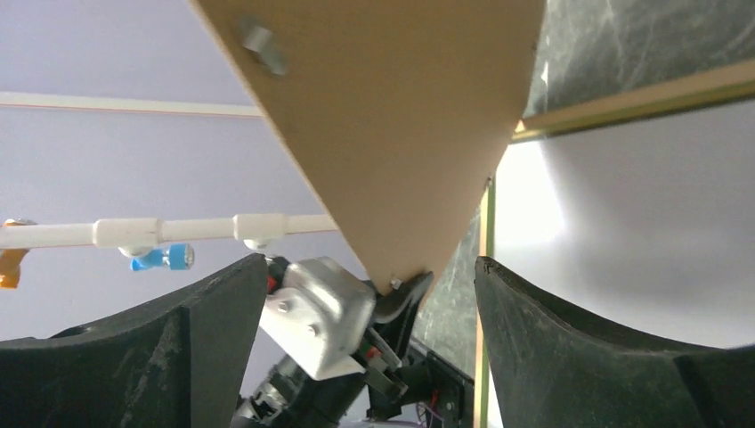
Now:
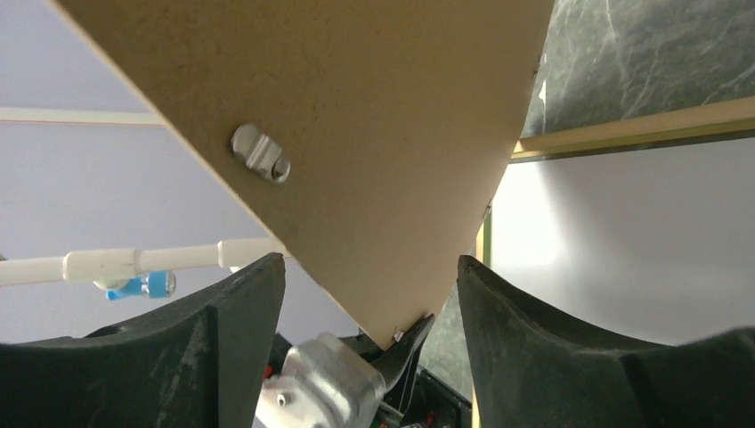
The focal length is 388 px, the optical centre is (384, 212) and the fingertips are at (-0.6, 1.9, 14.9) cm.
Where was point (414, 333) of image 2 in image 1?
[412, 285]
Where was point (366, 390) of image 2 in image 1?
[356, 297]
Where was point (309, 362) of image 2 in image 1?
[307, 273]
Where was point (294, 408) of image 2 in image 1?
[293, 313]
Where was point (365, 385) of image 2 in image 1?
[355, 294]
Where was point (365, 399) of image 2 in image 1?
[354, 304]
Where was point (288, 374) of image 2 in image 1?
[288, 285]
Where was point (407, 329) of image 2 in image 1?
[405, 280]
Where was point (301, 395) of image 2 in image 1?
[299, 300]
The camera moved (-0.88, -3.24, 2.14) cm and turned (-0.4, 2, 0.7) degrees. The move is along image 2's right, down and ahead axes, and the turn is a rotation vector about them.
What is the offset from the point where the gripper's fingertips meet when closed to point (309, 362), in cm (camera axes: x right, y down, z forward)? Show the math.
Match in image 1: (307, 273)
Lens distortion: small
Corrected for the turn = (307, 273) rotated by (0.4, -2, -0.7) degrees = (294, 272)
Shift in y = 272 − 362 = -90 px
Pixels from centre = 272 − 212 = 60 px
Depth = (focal length × move down − pixels from centre × move ahead) ÷ shift = (388 × (-3.24) − 60 × 2.14) ÷ (-90) = (-1257.12 − 128.4) ÷ (-90) = -1385.52 ÷ (-90) = 15.4 cm
Right of the camera = (x − centre x) × depth ÷ focal length = (309 − 384) × 15.4 ÷ 388 = -3.0 cm
Down from the camera = (y − centre y) × depth ÷ focal length = (362 − 212) × 15.4 ÷ 388 = 6.0 cm
Offset = (right, down, depth) − fingertips = (-3.0, 6.0, 15.4) − (-0.6, 1.9, 14.9) = (-2.4, 4.1, 0.5) cm
Would closing now pinch that exact spot? no
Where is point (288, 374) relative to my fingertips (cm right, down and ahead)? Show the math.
Match in image 1: (288, 285)
Lens distortion: small
Corrected for the turn = (288, 285) rotated by (0.4, -2, -0.7) degrees = (275, 284)
Shift in y = 284 − 374 = -90 px
Pixels from centre = 284 − 212 = 72 px
Depth = (focal length × move down − pixels from centre × move ahead) ÷ shift = (388 × (-3.24) − 72 × 2.14) ÷ (-90) = (-1257.12 − 154.08) ÷ (-90) = -1411.2 ÷ (-90) = 15.7 cm
Right of the camera = (x − centre x) × depth ÷ focal length = (288 − 384) × 15.7 ÷ 388 = -3.9 cm
Down from the camera = (y − centre y) × depth ÷ focal length = (374 − 212) × 15.7 ÷ 388 = 6.6 cm
Offset = (right, down, depth) − fingertips = (-3.9, 6.6, 15.7) − (-0.6, 1.9, 14.9) = (-3.3, 4.7, 0.8) cm
Would closing now pinch that exact spot? no
